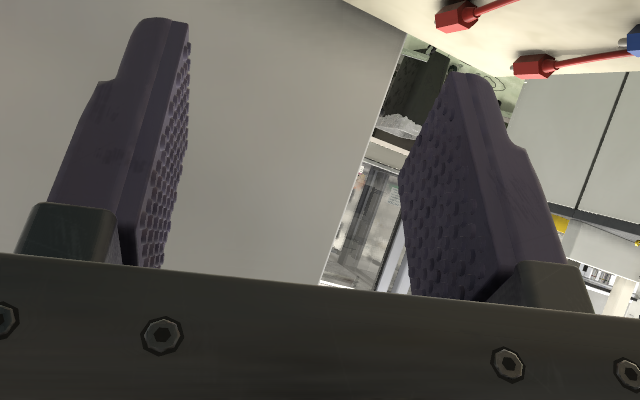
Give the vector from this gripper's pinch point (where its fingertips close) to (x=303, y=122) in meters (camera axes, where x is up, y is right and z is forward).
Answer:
(0.035, -0.009, 0.260)

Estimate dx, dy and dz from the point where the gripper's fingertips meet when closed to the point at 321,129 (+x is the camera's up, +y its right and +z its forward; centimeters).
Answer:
(3.1, 0.4, 26.6)

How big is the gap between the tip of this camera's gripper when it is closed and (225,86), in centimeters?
24.9

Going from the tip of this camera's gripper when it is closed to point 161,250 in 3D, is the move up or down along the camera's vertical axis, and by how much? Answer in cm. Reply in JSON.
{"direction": "down", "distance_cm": 3.2}

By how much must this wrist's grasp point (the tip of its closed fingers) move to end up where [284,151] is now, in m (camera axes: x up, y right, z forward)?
(0.014, -0.023, 0.258)

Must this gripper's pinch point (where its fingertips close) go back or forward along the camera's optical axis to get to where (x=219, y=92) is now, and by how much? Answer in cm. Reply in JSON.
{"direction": "forward", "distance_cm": 23.4}

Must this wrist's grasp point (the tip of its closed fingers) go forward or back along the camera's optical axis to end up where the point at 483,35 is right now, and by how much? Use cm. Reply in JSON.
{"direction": "forward", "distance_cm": 20.2}

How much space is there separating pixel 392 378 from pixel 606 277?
86.74 inches

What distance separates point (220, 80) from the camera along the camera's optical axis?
1.187 ft

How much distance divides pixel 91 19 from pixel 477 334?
0.328m

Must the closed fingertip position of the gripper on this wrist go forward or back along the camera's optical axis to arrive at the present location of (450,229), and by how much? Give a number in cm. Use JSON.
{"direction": "back", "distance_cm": 2.3}

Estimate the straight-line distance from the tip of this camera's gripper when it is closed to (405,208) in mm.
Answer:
35

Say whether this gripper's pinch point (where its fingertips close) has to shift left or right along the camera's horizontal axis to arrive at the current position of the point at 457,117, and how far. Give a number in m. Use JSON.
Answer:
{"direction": "right", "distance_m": 0.032}

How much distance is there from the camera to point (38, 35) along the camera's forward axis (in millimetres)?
318

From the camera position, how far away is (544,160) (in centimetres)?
179.4

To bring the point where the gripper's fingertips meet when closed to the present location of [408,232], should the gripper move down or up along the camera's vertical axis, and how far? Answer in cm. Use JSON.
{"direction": "down", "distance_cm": 3.0}

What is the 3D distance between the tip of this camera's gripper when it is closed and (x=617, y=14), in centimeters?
19.1

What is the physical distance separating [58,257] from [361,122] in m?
0.349

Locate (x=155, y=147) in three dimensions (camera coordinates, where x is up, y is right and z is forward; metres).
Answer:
(0.009, -0.027, 0.088)

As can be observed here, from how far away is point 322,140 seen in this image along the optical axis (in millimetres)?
397
